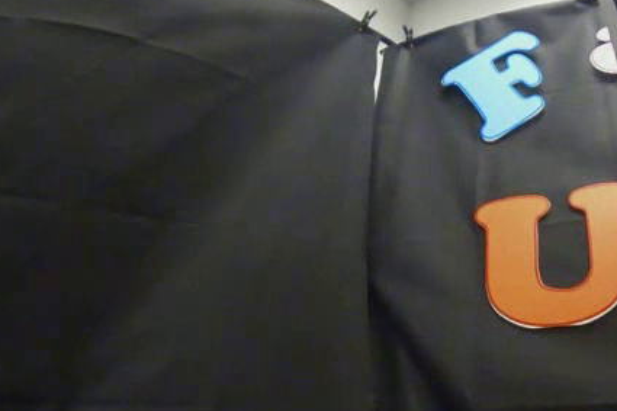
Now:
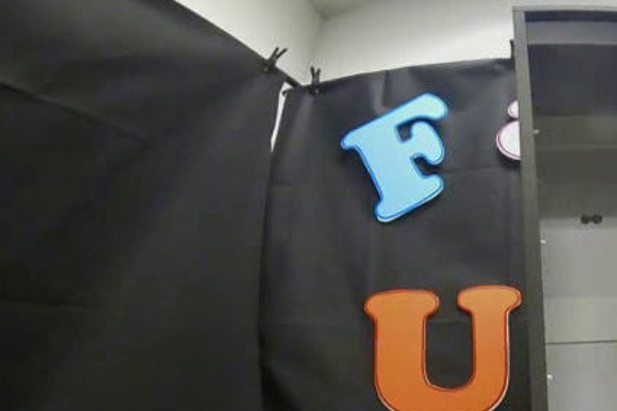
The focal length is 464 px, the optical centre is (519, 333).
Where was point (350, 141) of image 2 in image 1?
[449, 78]
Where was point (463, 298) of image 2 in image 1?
[575, 198]
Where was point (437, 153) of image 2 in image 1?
[535, 77]
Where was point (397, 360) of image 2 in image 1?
[509, 265]
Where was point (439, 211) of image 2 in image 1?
[542, 125]
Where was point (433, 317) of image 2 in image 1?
[545, 219]
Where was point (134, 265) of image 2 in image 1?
[237, 184]
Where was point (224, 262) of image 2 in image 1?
[331, 186]
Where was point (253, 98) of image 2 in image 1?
[350, 51]
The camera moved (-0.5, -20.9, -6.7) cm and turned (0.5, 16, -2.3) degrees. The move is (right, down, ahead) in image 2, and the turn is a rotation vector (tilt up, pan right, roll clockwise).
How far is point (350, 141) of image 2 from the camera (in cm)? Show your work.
Same point in image 1: (449, 78)
Lens distortion: too large to triangulate
Depth by eye ≈ 101.3 cm
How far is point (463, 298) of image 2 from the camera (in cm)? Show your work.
Same point in image 1: (575, 198)
Lens distortion: too large to triangulate
Depth by eye ≈ 91.8 cm
